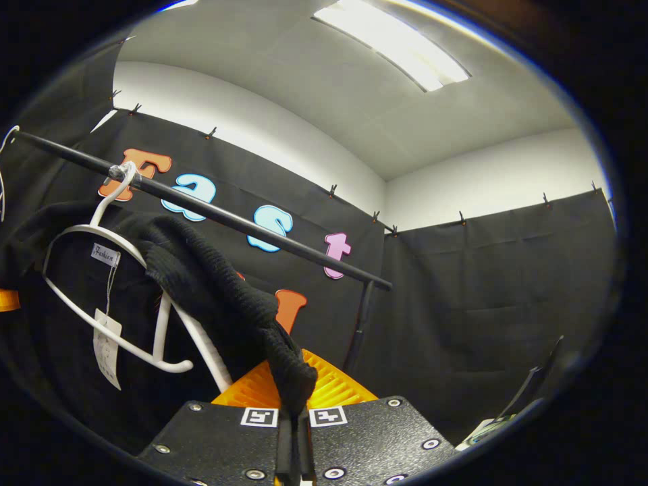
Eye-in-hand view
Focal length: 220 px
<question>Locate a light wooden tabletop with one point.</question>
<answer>I can't find the light wooden tabletop in this picture.</answer>
